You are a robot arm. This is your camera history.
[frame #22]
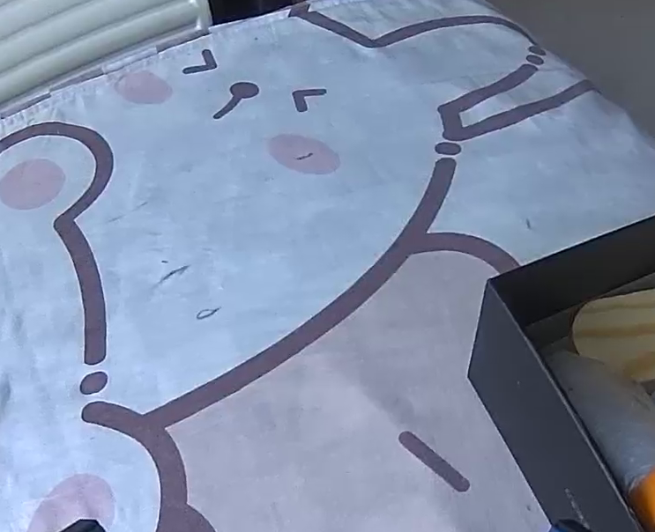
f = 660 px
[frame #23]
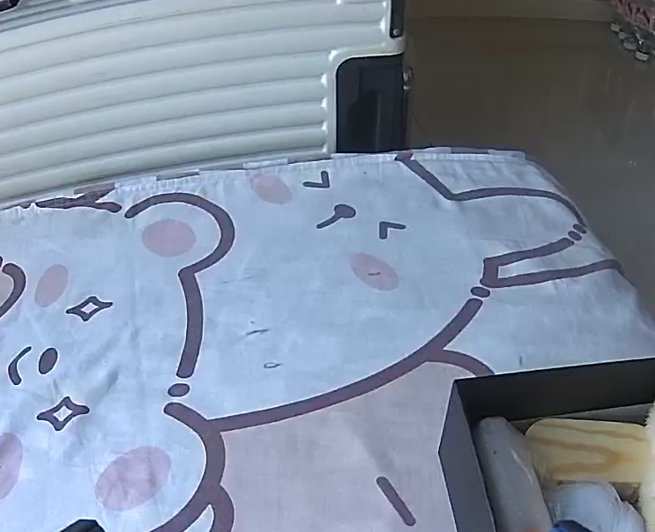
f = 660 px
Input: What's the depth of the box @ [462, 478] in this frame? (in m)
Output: 0.333 m.
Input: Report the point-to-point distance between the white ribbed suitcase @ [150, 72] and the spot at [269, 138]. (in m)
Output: 0.130 m.
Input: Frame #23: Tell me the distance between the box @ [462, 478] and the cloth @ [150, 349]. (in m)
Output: 0.241 m.
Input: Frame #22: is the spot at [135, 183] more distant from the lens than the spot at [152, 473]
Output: Yes.
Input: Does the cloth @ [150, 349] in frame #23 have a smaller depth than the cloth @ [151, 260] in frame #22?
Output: No.
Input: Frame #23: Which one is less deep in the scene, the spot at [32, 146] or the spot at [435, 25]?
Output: The spot at [32, 146].
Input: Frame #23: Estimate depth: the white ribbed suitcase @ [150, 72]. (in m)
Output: 0.550 m.
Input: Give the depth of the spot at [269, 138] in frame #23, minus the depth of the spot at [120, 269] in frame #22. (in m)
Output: 0.274 m.
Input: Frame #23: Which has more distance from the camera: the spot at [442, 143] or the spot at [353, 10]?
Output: The spot at [442, 143].
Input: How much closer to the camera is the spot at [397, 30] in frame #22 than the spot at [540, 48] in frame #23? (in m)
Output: 0.866 m.
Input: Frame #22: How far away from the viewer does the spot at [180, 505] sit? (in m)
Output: 0.259 m.
